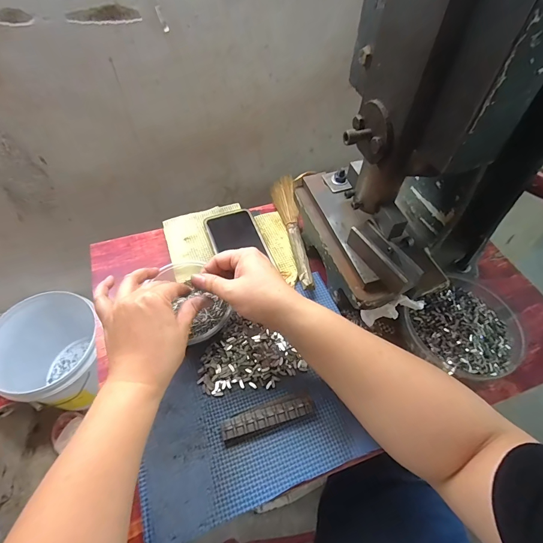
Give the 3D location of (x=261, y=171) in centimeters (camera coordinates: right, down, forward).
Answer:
(-2.0, -20.5, 68.3)

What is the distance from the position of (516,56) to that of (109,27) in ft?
1.636

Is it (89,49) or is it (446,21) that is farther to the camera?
(89,49)

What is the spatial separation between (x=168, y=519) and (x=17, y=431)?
2.869ft

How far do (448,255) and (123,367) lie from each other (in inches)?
17.51

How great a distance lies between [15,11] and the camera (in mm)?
430

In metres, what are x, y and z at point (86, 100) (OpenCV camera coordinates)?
(-0.292, -0.270, 0.529)

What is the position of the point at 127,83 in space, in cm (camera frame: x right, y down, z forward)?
(-22.3, -29.2, 52.0)

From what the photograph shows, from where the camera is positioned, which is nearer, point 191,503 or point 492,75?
point 492,75

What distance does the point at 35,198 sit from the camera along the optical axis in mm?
657

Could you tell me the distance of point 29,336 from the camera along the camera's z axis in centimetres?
93.3

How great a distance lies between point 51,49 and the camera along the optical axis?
1.538ft

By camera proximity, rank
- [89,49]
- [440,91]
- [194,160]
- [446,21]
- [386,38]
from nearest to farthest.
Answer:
[446,21], [440,91], [386,38], [89,49], [194,160]

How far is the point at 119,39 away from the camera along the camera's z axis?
47.6 cm

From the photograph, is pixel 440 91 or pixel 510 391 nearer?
pixel 440 91

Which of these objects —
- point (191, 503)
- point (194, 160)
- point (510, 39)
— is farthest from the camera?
point (194, 160)

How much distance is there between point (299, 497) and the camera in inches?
38.04

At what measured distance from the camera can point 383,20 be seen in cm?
28.0

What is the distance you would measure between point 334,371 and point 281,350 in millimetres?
94

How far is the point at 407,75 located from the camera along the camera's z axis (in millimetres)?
270

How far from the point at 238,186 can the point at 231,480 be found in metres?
0.543

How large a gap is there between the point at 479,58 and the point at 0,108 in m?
0.637

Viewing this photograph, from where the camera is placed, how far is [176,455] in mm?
347
